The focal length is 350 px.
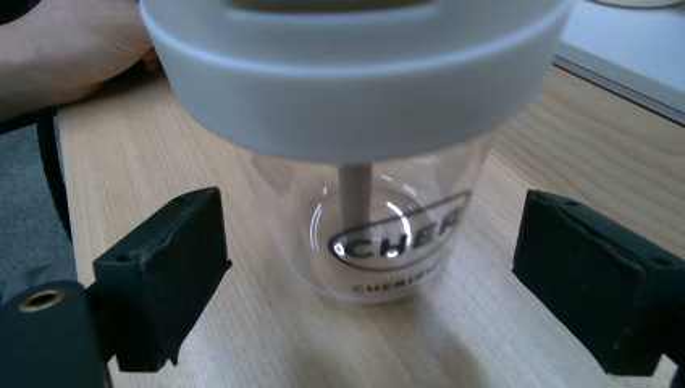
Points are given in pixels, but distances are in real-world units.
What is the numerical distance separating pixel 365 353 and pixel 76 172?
17.9cm

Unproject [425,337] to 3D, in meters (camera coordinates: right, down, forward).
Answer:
(0.030, 0.050, 0.123)

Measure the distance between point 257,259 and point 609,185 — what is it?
160 mm

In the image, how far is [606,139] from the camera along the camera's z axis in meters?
0.176

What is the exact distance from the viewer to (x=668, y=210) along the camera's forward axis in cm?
14.7

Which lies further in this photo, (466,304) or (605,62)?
(605,62)

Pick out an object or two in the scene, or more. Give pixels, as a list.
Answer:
- clear jar (380, 235)

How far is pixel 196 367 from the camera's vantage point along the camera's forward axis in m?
0.121

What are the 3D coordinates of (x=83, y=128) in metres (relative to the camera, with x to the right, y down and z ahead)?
(-0.158, -0.041, 0.213)

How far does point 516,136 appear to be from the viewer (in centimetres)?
18.2

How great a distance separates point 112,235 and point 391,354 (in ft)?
0.441

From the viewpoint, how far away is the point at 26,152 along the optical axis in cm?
115.2

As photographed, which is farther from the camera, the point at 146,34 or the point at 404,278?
the point at 146,34

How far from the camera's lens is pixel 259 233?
155mm

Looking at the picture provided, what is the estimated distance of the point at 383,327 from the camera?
4.96 inches

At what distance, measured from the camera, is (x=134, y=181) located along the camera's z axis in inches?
7.14

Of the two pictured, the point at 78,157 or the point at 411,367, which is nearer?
the point at 411,367

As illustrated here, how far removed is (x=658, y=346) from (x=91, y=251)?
0.192 meters
